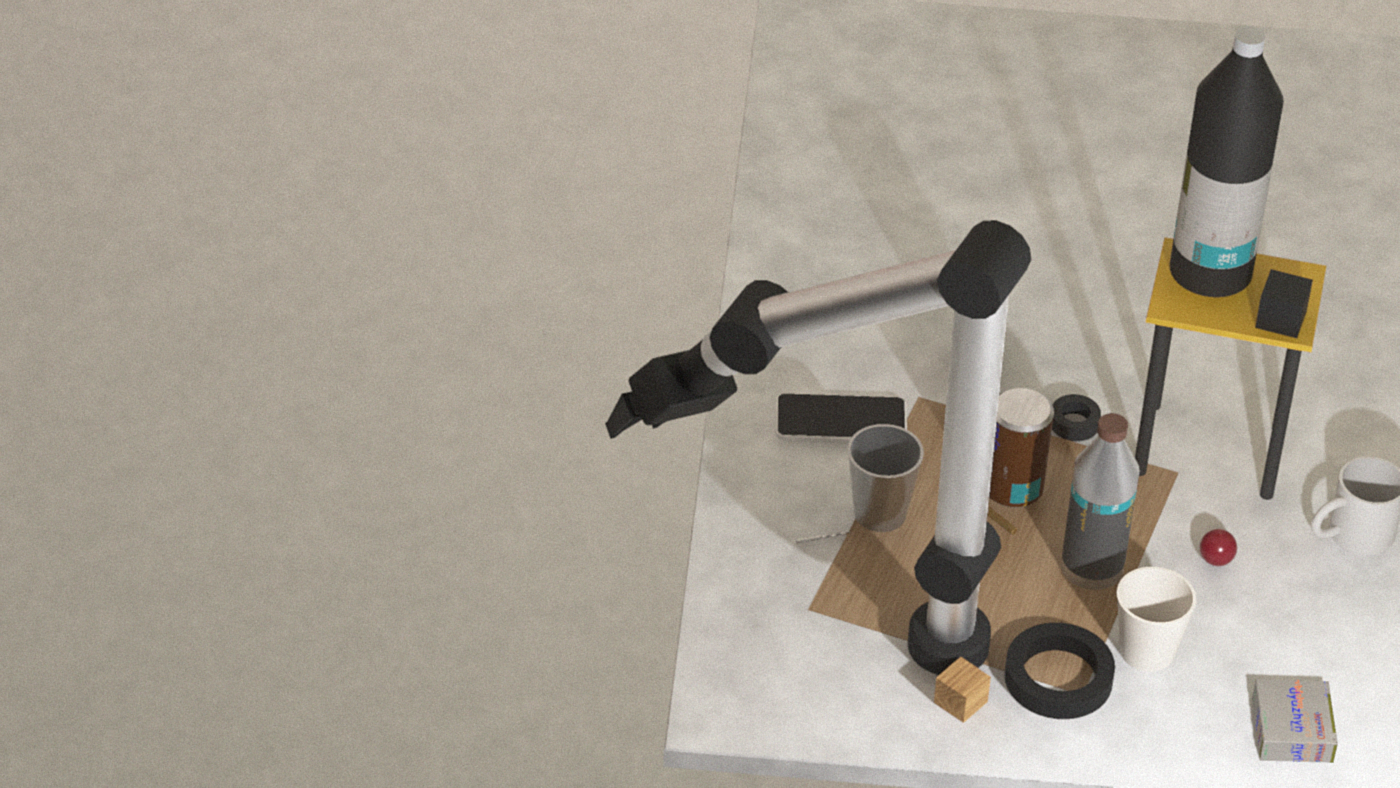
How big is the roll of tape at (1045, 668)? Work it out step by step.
Real size ≈ 11.0 cm
Edge pixels: (1005, 664), (1113, 677)
Size in pixels = √((1113 - 1005)² + (677 - 664)²) = 109 px
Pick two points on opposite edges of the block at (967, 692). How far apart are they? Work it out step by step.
Real size ≈ 5.4 cm
Edge pixels: (940, 674), (984, 704)
Size in pixels = √((984 - 940)² + (704 - 674)²) = 53 px
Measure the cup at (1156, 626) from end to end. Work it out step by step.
Real size ≈ 10.5 cm
Edge pixels: (1156, 567), (1156, 670)
Size in pixels = 670 - 567 = 103 px
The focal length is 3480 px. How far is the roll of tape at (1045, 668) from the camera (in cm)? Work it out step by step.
Distance = focal length · real size / size in pixels = 3480 · 11.0 / 109 = 351.2 cm
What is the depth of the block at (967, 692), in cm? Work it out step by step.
Distance = focal length · real size / size in pixels = 3480 · 5.4 / 53 = 354.6 cm
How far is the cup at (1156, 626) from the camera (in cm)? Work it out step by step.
Distance = focal length · real size / size in pixels = 3480 · 10.5 / 103 = 354.8 cm
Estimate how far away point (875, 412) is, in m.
3.823
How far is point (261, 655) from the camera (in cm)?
474.2
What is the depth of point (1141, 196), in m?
4.110
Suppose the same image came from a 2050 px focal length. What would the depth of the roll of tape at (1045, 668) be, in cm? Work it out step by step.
Distance = focal length · real size / size in pixels = 2050 · 11.0 / 109 = 206.9 cm
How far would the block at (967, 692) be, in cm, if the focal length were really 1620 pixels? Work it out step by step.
Distance = focal length · real size / size in pixels = 1620 · 5.4 / 53 = 165.1 cm
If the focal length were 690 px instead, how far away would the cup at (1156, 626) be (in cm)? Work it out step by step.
Distance = focal length · real size / size in pixels = 690 · 10.5 / 103 = 70.3 cm
